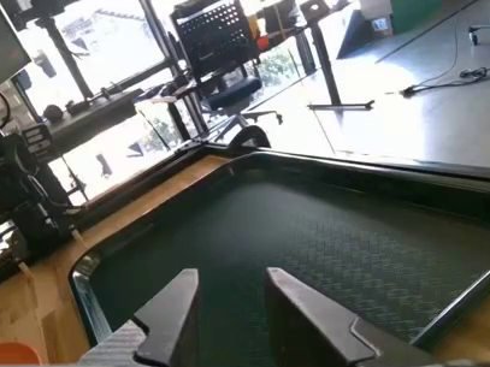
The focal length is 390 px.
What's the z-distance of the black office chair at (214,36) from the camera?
Measured from the camera, the black office chair at (214,36) is 97.1 inches away.
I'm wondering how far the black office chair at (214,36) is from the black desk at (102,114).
Between the black desk at (102,114) and the black office chair at (214,36), the distance is 62.0 inches.
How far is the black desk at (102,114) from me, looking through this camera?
The black desk at (102,114) lies at roughly 46.8 inches from the camera.
